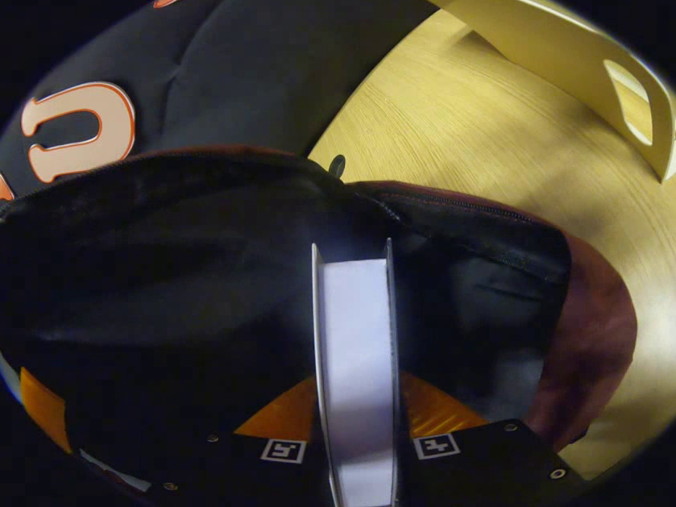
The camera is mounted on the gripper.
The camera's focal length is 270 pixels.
the point at (410, 118)-the point at (449, 121) closer to camera	The point at (449, 121)
the point at (341, 155)-the point at (351, 290) closer to camera	The point at (351, 290)
the point at (164, 122)-the point at (356, 98) closer to camera	The point at (164, 122)
the point at (313, 86) distance from viewpoint	36 cm
distance the point at (341, 155) to the point at (410, 118)	17 cm
3D dist the point at (164, 122) to the point at (356, 98)	36 cm
